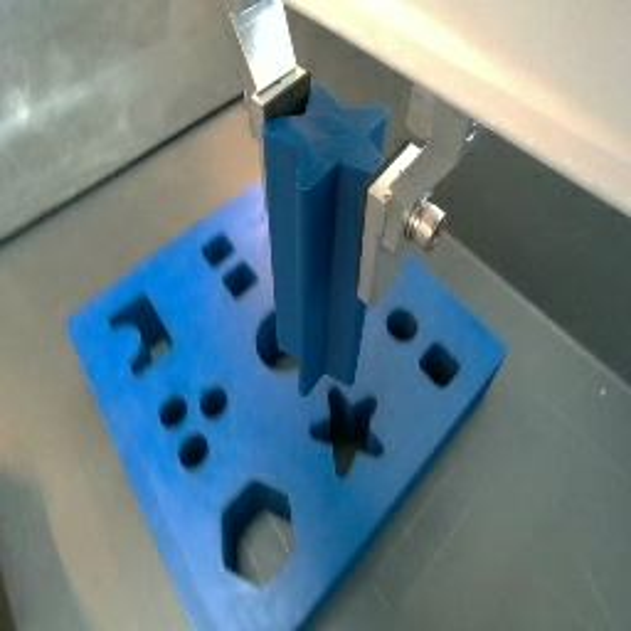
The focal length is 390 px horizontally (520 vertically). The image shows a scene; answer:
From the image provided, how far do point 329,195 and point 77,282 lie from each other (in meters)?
0.333

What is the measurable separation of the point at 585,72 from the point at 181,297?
26.7cm

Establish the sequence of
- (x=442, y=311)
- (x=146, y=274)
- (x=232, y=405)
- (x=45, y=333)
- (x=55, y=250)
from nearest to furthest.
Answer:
(x=232, y=405), (x=442, y=311), (x=146, y=274), (x=45, y=333), (x=55, y=250)

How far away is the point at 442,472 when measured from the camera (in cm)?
27.3

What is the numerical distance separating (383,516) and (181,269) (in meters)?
0.201

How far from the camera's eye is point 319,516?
214 millimetres

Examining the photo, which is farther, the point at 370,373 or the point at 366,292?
the point at 370,373

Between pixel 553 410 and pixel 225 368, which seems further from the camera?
pixel 553 410

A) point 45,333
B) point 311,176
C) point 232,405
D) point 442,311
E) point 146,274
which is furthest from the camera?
point 45,333

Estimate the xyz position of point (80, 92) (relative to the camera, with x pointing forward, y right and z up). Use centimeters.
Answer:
(41.8, -25.0, 18.4)

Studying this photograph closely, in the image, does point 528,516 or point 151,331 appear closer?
point 528,516

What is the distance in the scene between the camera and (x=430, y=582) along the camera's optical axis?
9.50 inches

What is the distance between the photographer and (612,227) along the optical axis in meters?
0.273

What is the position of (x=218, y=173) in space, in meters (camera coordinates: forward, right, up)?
(0.432, -0.102, 0.120)

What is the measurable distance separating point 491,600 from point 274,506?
142 mm

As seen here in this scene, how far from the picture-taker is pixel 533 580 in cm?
24.0

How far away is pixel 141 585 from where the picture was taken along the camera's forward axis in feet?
0.805

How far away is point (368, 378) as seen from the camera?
254 mm

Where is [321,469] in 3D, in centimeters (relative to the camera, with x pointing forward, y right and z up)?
(22.6, 0.8, -6.8)

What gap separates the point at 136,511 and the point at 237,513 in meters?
0.083

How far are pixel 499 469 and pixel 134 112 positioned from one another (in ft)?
1.505

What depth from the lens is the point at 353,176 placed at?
4.67 inches

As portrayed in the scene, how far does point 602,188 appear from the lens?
69 millimetres
